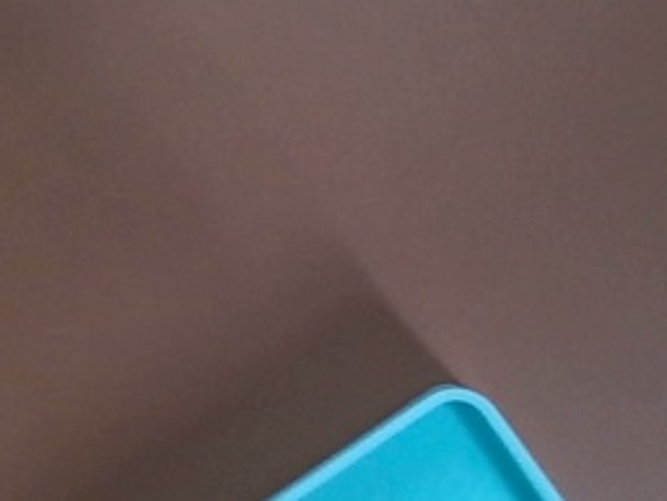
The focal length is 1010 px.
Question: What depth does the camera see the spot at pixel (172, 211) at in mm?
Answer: 436

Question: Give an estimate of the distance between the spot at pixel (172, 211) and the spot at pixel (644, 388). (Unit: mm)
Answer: 208

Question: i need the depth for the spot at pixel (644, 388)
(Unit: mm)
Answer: 417

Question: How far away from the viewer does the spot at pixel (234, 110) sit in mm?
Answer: 433

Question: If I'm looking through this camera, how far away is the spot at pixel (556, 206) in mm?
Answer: 421

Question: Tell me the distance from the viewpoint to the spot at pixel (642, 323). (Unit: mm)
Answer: 417

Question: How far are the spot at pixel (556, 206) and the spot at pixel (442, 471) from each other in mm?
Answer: 118

